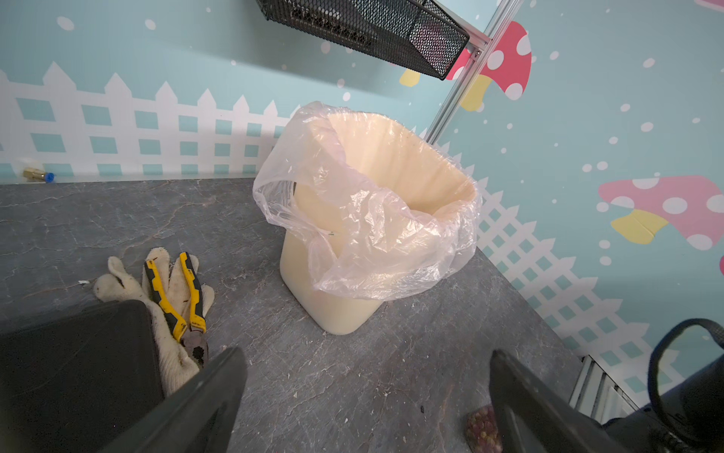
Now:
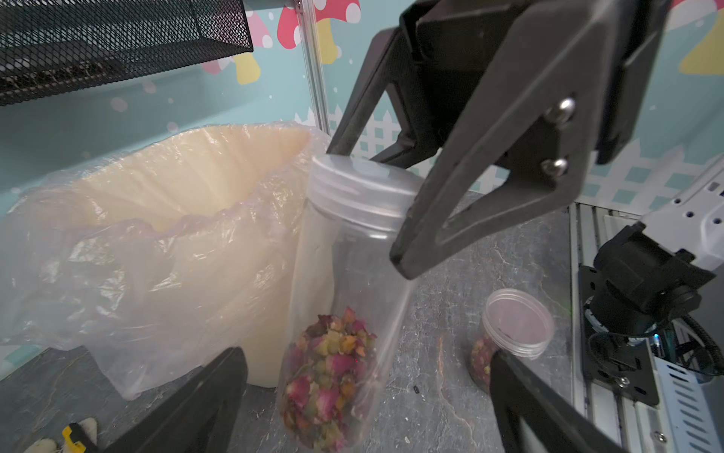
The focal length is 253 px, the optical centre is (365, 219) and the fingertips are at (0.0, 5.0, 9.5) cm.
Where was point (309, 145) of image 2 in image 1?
[473, 198]
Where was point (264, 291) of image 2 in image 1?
[416, 282]
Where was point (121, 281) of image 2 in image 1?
[381, 229]
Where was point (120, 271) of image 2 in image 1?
[383, 222]
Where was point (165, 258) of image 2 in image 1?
[409, 233]
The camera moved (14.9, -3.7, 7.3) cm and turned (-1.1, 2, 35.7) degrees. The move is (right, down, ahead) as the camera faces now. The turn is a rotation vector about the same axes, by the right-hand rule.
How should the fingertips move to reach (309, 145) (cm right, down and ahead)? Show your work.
In image 1: (473, 198)
Lens distortion: small
With the camera's turn undone = (473, 198) rotated by (1.1, -2, -35.7) degrees = (430, 138)
Disparity in x = 430 - 309 = 121 px
Pixels from centre = 430 - 365 = 65 px
Depth = (focal length * move right - pixels from centre * move ahead) / disparity = (253 * 14.9 - 65 * 7.3) / 121 = (3769.7 - 474.5) / 121 = 3295.2 / 121 = 27.2 cm
Right of the camera ~ -6.1 cm
Down from the camera ~ -7.5 cm
From the fingertips = (right, down, depth) - fingertips = (-6.1, -7.5, 27.2) - (0.0, 5.0, 9.5) = (-6.1, -12.5, 17.7) cm
Between the fingers? no
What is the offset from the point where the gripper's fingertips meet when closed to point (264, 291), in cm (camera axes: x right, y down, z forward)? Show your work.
In image 1: (416, 282)
Lens distortion: small
With the camera's turn undone = (416, 282) rotated by (1.1, -2, -35.7) degrees = (433, 238)
Disparity in x = 433 - 264 = 169 px
Pixels from centre = 433 - 365 = 68 px
Depth = (focal length * move right - pixels from centre * move ahead) / disparity = (253 * 14.9 - 68 * 7.3) / 169 = (3769.7 - 496.4) / 169 = 3273.3 / 169 = 19.4 cm
Right of the camera ~ -7.8 cm
Down from the camera ~ 5.2 cm
From the fingertips = (right, down, depth) - fingertips = (-7.8, 5.2, 19.4) - (0.0, 5.0, 9.5) = (-7.8, 0.2, 9.9) cm
Between the fingers? no
